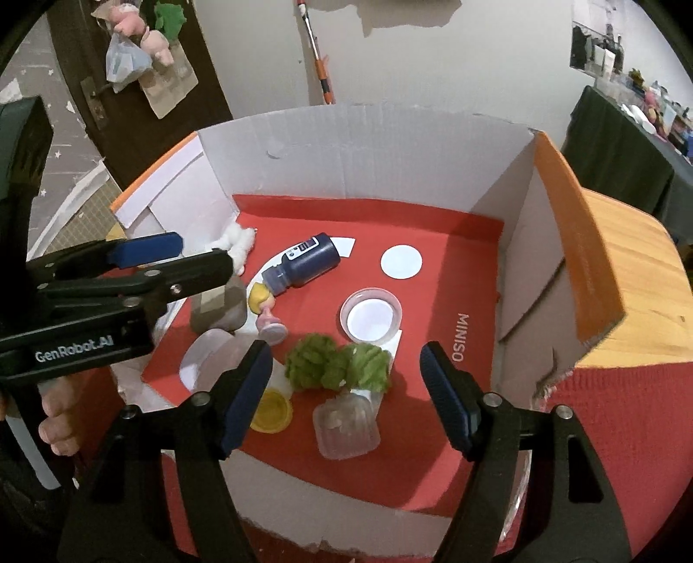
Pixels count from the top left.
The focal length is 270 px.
Comparing how far the point at (270, 443) and the point at (479, 75) are from the camera, the nearer is the point at (270, 443).
The point at (221, 312) is at a depth of 0.175 m.
The estimated distance from the point at (159, 193) to the point at (352, 416) is 0.207 m.
The point at (511, 196) lies at a distance from the point at (270, 443) of about 0.250 m.
The 3D distance between the point at (221, 312) and the point at (479, 75) comes to 1.247 m.
The distance from the camera to the point at (511, 196) is 0.177 m.
Compared with the point at (159, 193), the point at (287, 176) is farther from the lens by 0.072 m.
The point at (352, 416) has a depth from the camera of 0.137 m.
